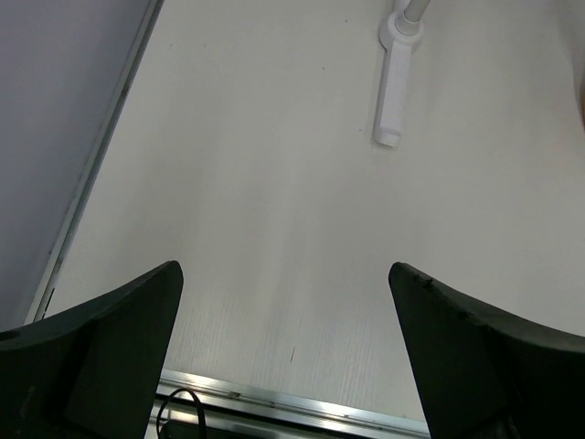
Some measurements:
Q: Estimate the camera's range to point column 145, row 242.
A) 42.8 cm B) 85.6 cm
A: A) 42.8 cm
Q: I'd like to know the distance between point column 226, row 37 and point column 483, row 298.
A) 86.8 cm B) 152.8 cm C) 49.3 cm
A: C) 49.3 cm
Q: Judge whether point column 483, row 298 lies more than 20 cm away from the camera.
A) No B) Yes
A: B) Yes
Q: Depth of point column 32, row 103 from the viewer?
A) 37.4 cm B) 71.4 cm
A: A) 37.4 cm
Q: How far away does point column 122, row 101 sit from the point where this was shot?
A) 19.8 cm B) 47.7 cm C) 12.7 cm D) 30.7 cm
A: B) 47.7 cm
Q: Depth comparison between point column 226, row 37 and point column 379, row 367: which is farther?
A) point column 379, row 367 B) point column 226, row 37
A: B) point column 226, row 37
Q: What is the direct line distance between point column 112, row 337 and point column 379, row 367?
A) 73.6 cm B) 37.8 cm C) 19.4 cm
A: B) 37.8 cm
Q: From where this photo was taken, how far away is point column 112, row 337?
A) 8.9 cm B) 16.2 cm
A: A) 8.9 cm
